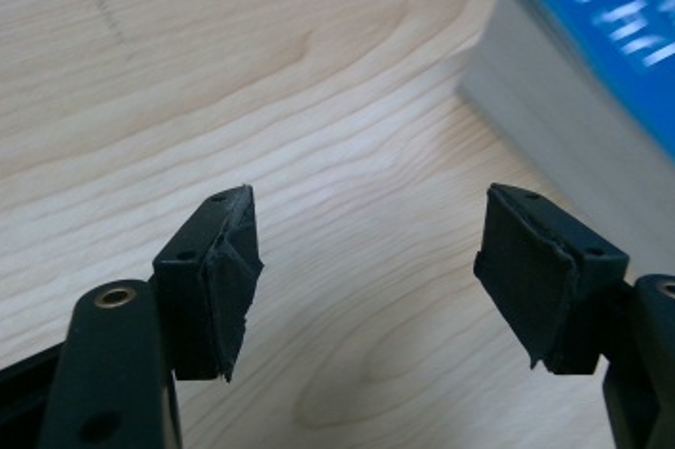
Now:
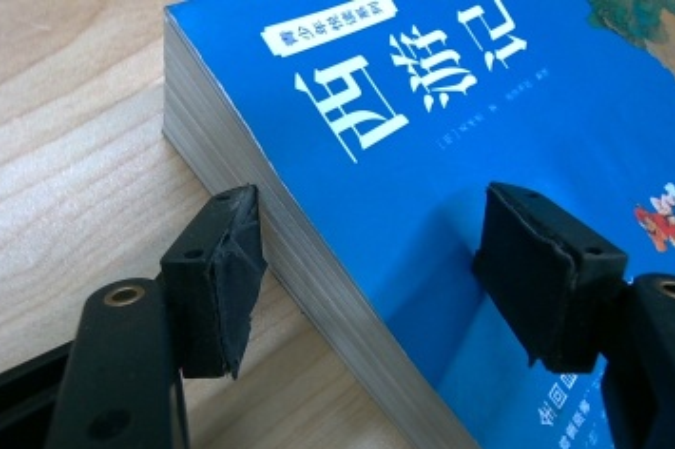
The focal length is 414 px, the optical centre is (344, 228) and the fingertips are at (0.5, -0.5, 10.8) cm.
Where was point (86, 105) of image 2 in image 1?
[405, 72]
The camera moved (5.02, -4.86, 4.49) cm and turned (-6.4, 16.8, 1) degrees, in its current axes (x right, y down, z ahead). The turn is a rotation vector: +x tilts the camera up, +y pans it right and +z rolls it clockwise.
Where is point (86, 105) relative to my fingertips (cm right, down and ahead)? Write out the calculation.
In image 1: (405, 72)
Lens distortion: small
With the camera's turn undone = (405, 72) rotated by (6.4, -16.8, -1) degrees = (279, 16)
Disparity in x = 279 - 86 = 193 px
Pixels from centre = 279 - 344 = -65 px
Depth = (focal length * move right - pixels from centre * move ahead) / disparity = (414 * 5.02 - (-65) * 4.49) / 193 = (2078.28 - (-291.85)) / 193 = 2370.13 / 193 = 12.3 cm
Right of the camera = (x - centre x) * depth / focal length = (86 - 344) * 12.3 / 414 = -7.7 cm
Down from the camera = (y - centre y) * depth / focal length = (105 - 228) * 12.3 / 414 = -3.7 cm
Offset = (right, down, depth) - fingertips = (-7.7, -3.7, 12.3) - (0.5, -0.5, 10.8) = (-8.2, -3.2, 1.5) cm
Between the fingers? no
